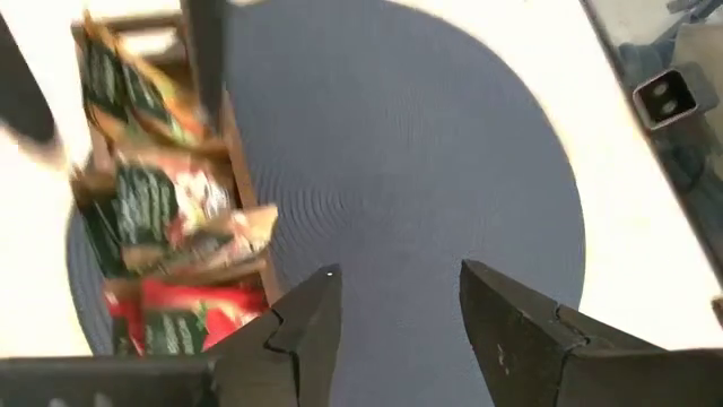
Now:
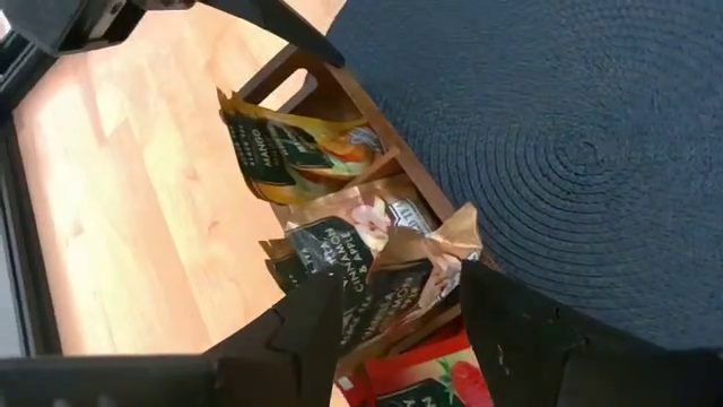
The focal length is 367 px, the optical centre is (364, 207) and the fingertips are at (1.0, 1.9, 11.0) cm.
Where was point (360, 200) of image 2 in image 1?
[188, 167]
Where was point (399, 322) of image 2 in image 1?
[188, 269]
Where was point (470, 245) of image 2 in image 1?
[262, 236]
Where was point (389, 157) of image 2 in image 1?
[223, 145]
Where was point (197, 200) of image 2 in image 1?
out of view
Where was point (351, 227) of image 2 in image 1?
[171, 185]
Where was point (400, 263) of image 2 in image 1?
[218, 231]
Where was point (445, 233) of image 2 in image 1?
[250, 222]
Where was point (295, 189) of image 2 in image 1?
[125, 127]
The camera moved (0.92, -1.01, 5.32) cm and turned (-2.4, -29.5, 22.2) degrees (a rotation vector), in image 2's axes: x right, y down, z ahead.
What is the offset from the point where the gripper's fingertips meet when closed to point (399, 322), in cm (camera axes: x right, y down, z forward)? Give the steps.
Same point in image 1: (188, 269)
Lens distortion: small
With the camera's turn undone = (188, 269) rotated by (2.4, 29.5, -22.2) degrees = (415, 270)
Shift in y = 270 - 322 = -52 px
Pixels from centre = 270 - 207 = 63 px
Depth = (focal length * move down - pixels from centre * move ahead) / shift = (367 * (-1.01) - 63 * 5.32) / (-52) = (-370.67 - 335.16) / (-52) = -705.83 / (-52) = 13.6 cm
Right of the camera = (x - centre x) * depth / focal length = (399 - 364) * 13.6 / 367 = 1.3 cm
Down from the camera = (y - centre y) * depth / focal length = (322 - 207) * 13.6 / 367 = 4.3 cm
From the fingertips = (right, down, depth) - fingertips = (1.3, 4.3, 13.6) - (1.0, 1.9, 11.0) = (0.3, 2.4, 2.6) cm
Between the fingers? no
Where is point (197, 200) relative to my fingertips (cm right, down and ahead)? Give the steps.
Same point in image 1: out of view, so can't triangulate
Estimated depth: about 29.4 cm
Right of the camera = (x - centre x) * depth / focal length = (197 - 364) * 29.4 / 367 = -13.4 cm
Down from the camera = (y - centre y) * depth / focal length = (200 - 207) * 29.4 / 367 = -0.6 cm
From the fingertips = (right, down, depth) - fingertips = (-13.4, -0.6, 29.4) - (1.0, 1.9, 11.0) = (-14.4, -2.5, 18.4) cm
Between the fingers? no
